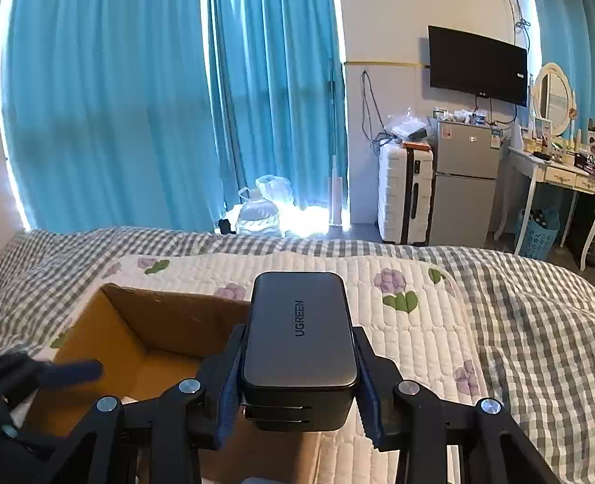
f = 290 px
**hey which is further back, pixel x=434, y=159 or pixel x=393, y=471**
Pixel x=434, y=159

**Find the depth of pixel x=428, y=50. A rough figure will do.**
139 cm

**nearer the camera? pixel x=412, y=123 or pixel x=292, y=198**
Pixel x=412, y=123

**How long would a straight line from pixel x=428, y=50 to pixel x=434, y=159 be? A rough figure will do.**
79 cm

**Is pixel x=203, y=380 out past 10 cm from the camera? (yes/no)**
No

